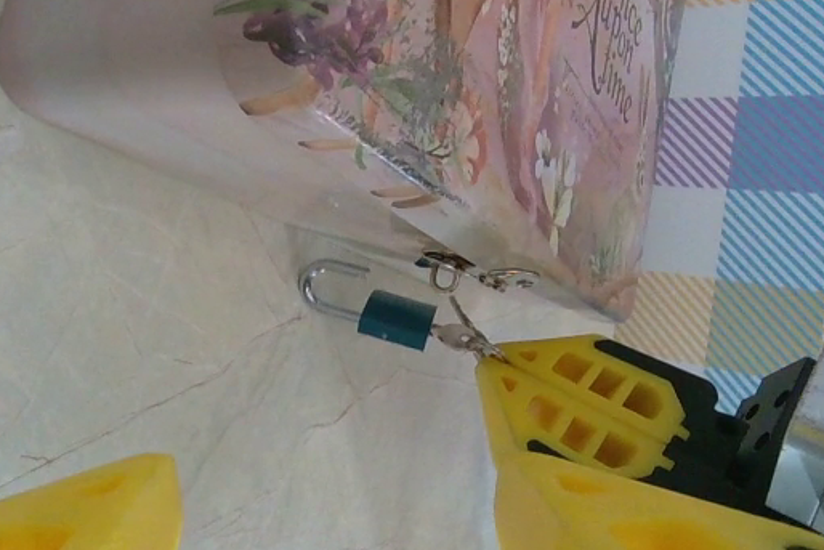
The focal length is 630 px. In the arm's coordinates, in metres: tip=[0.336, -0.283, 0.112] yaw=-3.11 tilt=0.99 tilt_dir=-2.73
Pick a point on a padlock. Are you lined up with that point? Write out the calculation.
Padlock: at (398, 318)
Going straight down, the gripper lands at: (14, 370)
Error right in the image ≈ 0.119 m
Error up in the image ≈ -0.009 m (as if seen from straight overhead; perspective puts the point's pixel above the landing spot)
Image right, in the arm's axes = (cos(yaw), sin(yaw)) = (cos(-3.11), sin(-3.11)) = (-1.000, -0.032)
Image up, in the arm's axes = (-sin(yaw), cos(yaw)) = (0.032, -1.000)
Move = error right × image right + error up × image up = 0.119 × (-1.000, -0.032) + (-0.009) × (0.032, -1.000) = (-0.119, 0.005) m
New position = tip + move = (0.336, -0.283) + (-0.119, 0.005) = (0.217, -0.278) m
Distance to move = √((-0.119)² + 0.005²) = 0.119 m
Lined up (within 0.02 m)? 0.119 ≥ 0.02, so no
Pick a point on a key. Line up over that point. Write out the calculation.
Key: at (470, 337)
Going straight down, the gripper lands at: (14, 370)
Error right in the image ≈ 0.135 m
Error up in the image ≈ -0.016 m (as if seen from straight overhead; perspective puts the point's pixel above the landing spot)
Image right, in the arm's axes = (cos(yaw), sin(yaw)) = (cos(-3.11), sin(-3.11)) = (-1.000, -0.032)
Image up, in the arm's axes = (-sin(yaw), cos(yaw)) = (0.032, -1.000)
Move = error right × image right + error up × image up = 0.135 × (-1.000, -0.032) + (-0.016) × (0.032, -1.000) = (-0.136, 0.012) m
New position = tip + move = (0.336, -0.283) + (-0.136, 0.012) = (0.200, -0.271) m
Distance to move = √((-0.136)² + 0.012²) = 0.137 m
Lined up before moving (within 0.02 m)? 0.137 ≥ 0.02, so no
